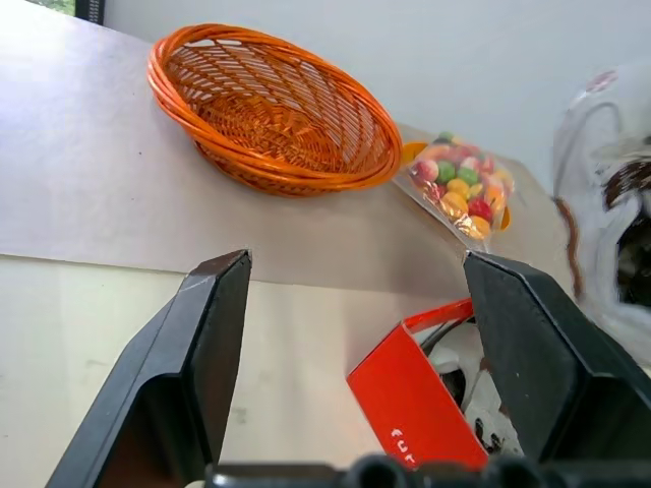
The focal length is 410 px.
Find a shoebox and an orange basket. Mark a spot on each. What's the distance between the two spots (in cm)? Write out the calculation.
Shoebox: at (418, 408), depth: about 22.4 cm
Orange basket: at (274, 107), depth: about 42.3 cm
Offset in the image plane: about 26.0 cm
Depth offset = 42.3 - 22.4 = 19.9 cm
Distance = sqrt(offset in the image plane^2 + depth offset^2) = sqrt(26.0^2 + 19.9^2) = 32.7 cm
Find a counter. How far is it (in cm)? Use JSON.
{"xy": [93, 174], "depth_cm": 28.6}
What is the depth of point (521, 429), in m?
0.07
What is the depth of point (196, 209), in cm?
30.8
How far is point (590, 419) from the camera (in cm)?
6.3
